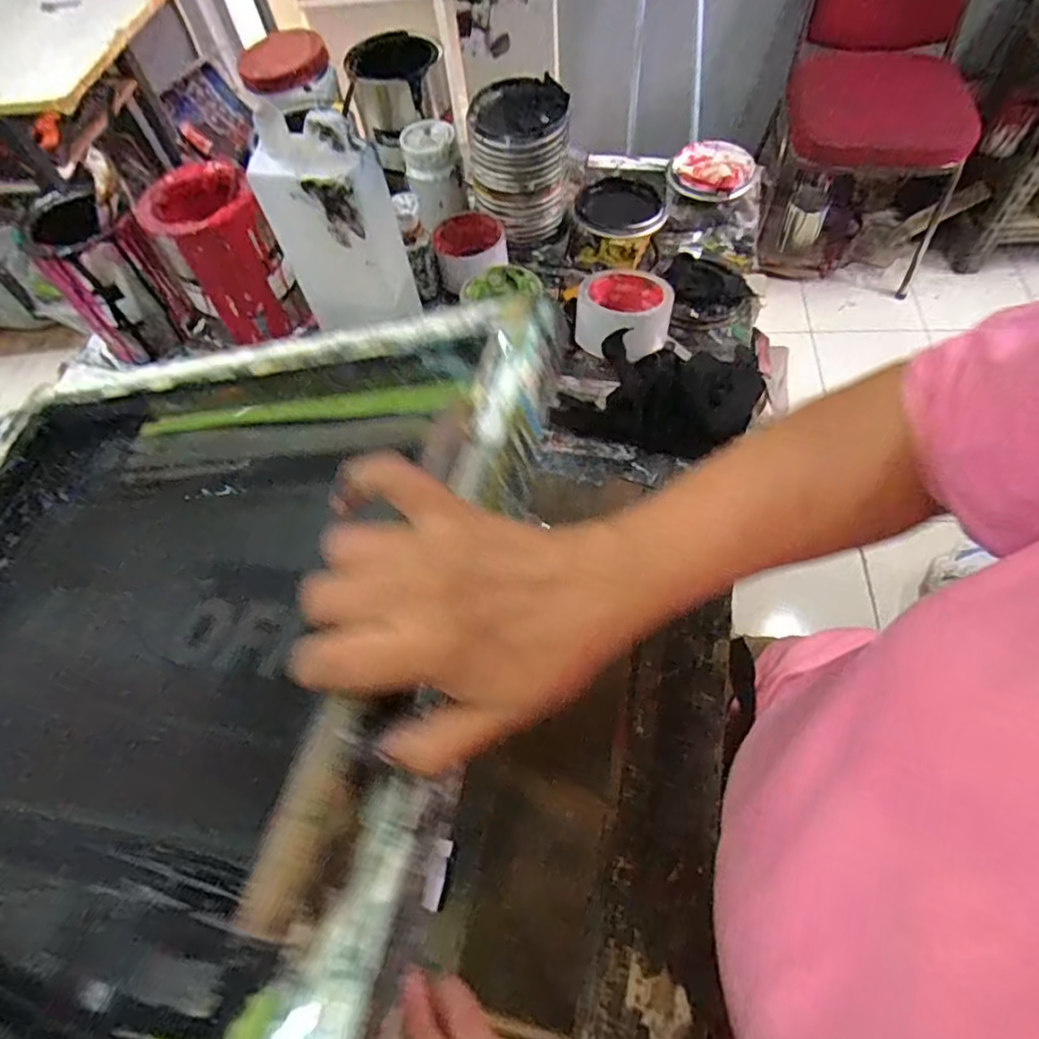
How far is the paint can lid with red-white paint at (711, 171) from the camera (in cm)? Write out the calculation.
Endpoints: (668, 171), (756, 171)
True size ≈ 11.0 cm
Size in pixels = 756 − 668 = 88 px
Focal length ≈ 600 px
Distance from the camera = focal length × true size / size in pixels = 600 × 11.0 / 88 = 75.0 cm
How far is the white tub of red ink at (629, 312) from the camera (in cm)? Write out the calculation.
Endpoints: (575, 317), (670, 317)
True size ≈ 9.8 cm
Size in pixels = 670 − 575 = 95 px
Distance from the camera = focal length × true size / size in pixels = 600 × 9.8 / 95 = 61.9 cm
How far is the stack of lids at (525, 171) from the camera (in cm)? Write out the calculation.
Endpoints: (518, 77), (518, 248)
True size ≈ 18.4 cm
Size in pixels = 248 − 77 = 171 px
Distance from the camera = focal length × true size / size in pixels = 600 × 18.4 / 171 = 64.6 cm
